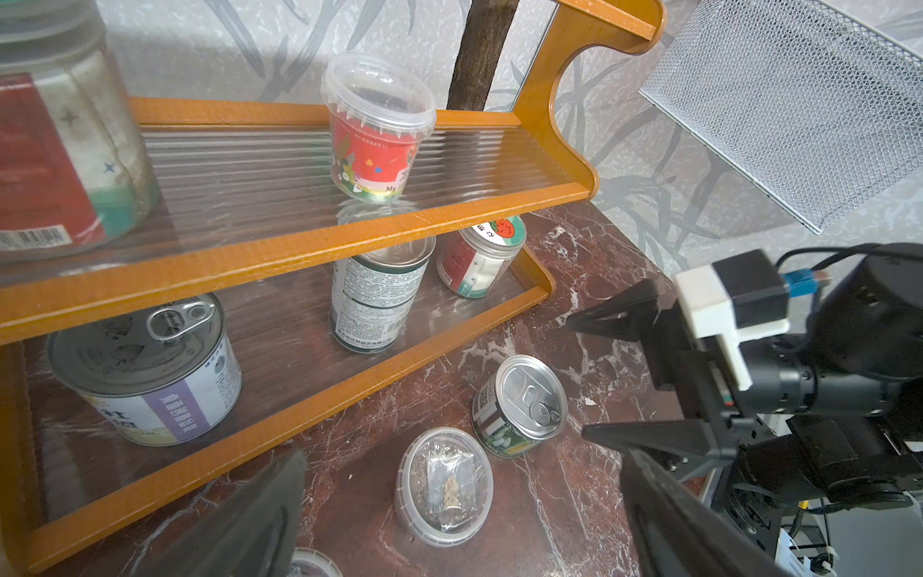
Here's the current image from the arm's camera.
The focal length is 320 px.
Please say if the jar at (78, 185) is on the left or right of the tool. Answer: left
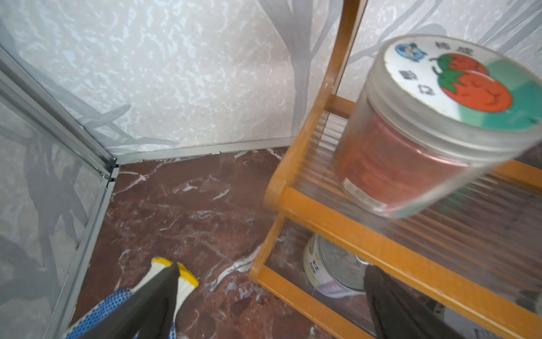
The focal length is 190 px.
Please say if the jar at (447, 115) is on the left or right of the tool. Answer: right
